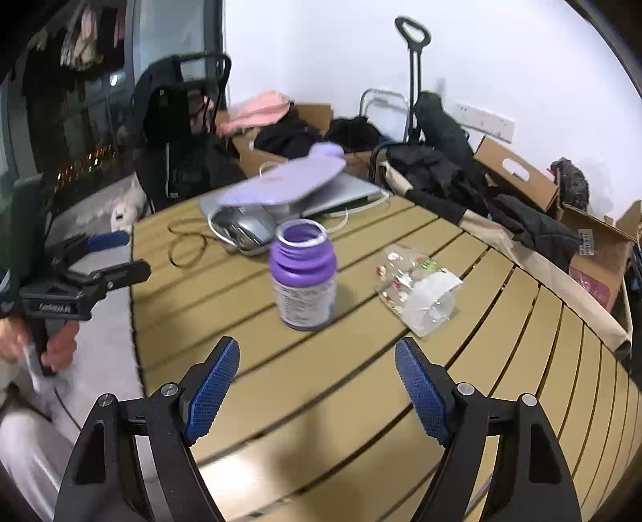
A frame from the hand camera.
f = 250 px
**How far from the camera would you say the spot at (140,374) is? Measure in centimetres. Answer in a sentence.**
The image puts the spot at (140,374) at a depth of 20.1 centimetres.

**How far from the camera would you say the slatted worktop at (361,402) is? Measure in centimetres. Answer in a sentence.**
The image puts the slatted worktop at (361,402) at a depth of 19.0 centimetres.

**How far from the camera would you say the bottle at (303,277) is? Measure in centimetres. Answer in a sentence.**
The image puts the bottle at (303,277) at a depth of 20.5 centimetres.

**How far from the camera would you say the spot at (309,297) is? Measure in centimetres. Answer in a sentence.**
The image puts the spot at (309,297) at a depth of 21.6 centimetres.

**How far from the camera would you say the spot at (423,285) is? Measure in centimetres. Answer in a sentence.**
The image puts the spot at (423,285) at a depth of 21.1 centimetres.

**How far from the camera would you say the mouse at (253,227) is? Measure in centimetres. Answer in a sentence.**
The image puts the mouse at (253,227) at a depth of 30.3 centimetres.

